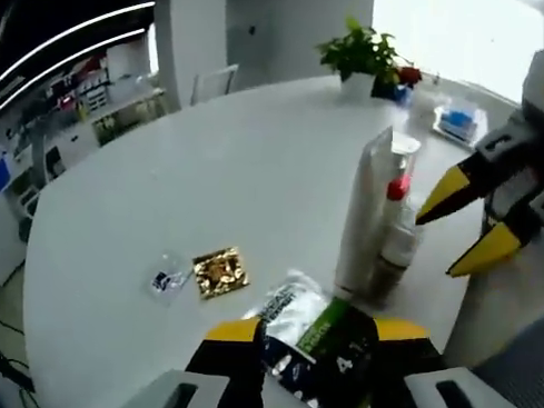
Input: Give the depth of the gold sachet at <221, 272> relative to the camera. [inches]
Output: Approximately 11.1in.
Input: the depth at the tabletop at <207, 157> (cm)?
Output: Depth: 53.9cm.
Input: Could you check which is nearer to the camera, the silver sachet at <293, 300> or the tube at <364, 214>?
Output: I'd say the tube.
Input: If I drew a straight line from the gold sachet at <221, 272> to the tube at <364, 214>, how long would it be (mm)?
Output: They're about 201mm apart.
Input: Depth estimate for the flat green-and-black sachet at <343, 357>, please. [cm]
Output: It's roughly 18.2cm from the lens.
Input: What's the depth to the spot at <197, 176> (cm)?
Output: I'd say 47.3cm.
